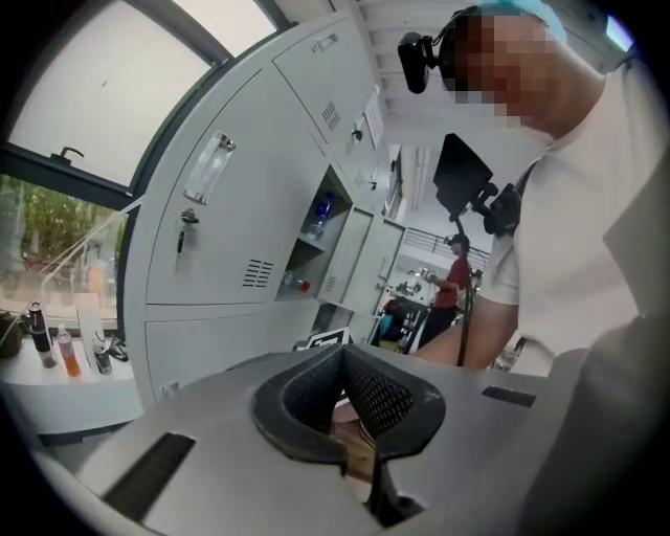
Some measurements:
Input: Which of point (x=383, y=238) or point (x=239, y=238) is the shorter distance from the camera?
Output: point (x=239, y=238)
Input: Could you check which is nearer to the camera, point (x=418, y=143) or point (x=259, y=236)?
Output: point (x=259, y=236)
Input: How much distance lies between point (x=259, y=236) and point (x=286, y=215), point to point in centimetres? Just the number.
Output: 8.4
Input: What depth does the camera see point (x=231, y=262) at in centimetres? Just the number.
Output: 26.2
